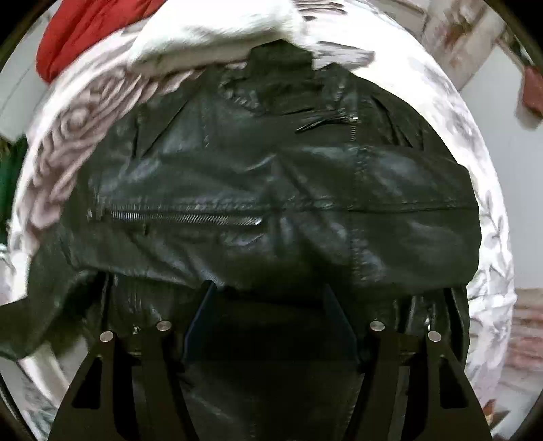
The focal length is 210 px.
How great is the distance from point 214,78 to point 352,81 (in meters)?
0.179

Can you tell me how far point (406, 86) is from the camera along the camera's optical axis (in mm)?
216

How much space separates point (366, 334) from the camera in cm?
6.6

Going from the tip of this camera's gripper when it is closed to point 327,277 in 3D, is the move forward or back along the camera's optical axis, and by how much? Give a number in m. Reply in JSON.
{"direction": "forward", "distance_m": 0.031}

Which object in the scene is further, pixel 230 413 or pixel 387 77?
pixel 387 77

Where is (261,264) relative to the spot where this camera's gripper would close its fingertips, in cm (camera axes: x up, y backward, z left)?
(1.1, -3.6, 0.6)

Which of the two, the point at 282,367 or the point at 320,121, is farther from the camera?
the point at 320,121

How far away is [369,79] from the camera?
217 mm

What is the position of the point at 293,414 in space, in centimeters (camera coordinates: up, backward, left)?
(-14.9, -12.5, -2.1)

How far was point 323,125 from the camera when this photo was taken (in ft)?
0.654

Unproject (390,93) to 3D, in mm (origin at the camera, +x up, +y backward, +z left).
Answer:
(188, -205, -165)

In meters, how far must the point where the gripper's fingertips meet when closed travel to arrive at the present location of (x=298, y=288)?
0.042

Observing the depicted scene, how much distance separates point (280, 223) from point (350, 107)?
16.7 cm

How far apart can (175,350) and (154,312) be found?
0.437 feet

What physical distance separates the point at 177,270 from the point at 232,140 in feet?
0.444

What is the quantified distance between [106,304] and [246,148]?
0.228 m

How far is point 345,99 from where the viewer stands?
0.205m

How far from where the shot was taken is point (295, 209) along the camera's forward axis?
16.8 centimetres

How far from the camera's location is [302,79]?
213 mm

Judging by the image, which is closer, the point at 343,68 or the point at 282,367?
the point at 282,367

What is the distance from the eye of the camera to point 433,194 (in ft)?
0.524

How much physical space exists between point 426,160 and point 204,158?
228 mm

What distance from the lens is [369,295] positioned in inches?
6.15

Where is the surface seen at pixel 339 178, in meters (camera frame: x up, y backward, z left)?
(0.046, -0.169, -0.061)

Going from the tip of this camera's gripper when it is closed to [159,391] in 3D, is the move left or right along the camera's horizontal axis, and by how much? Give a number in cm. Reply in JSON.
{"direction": "left", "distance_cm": 3.0}
